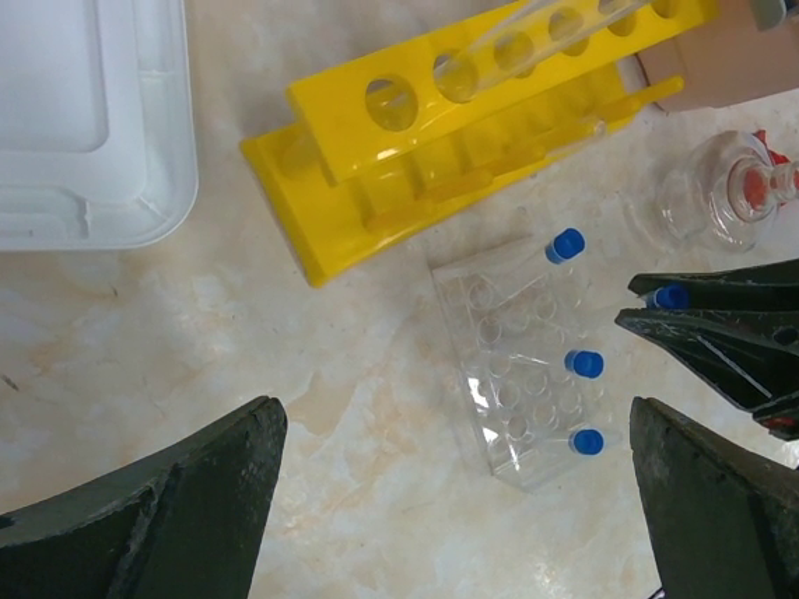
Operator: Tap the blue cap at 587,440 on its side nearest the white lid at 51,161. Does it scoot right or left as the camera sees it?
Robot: right
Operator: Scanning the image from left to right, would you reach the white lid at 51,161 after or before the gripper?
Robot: before
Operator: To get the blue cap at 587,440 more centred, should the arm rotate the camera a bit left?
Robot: no
